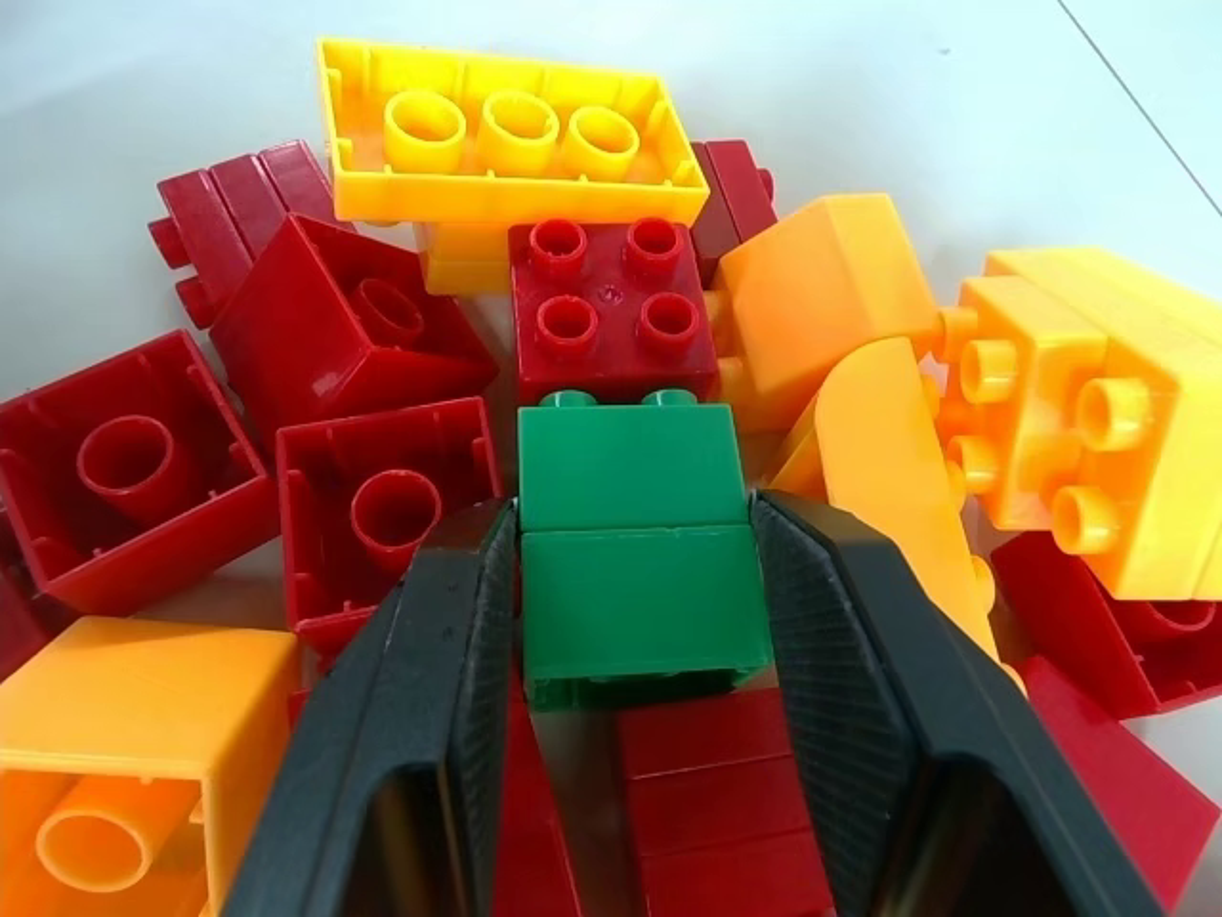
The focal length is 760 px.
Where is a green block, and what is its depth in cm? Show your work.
Location: (642, 616)
Opposite edges: (523, 622), (763, 612)
Span in the image = sqrt((763 - 523)^2 + (622 - 612)^2) = 240 px
Physical span: about 3.1 cm
Distance = focal length * physical span / span in the image = 760 * 3.1 / 240 = 9.8 cm
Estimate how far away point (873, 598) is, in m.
0.069
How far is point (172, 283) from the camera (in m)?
0.133
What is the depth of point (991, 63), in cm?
19.9
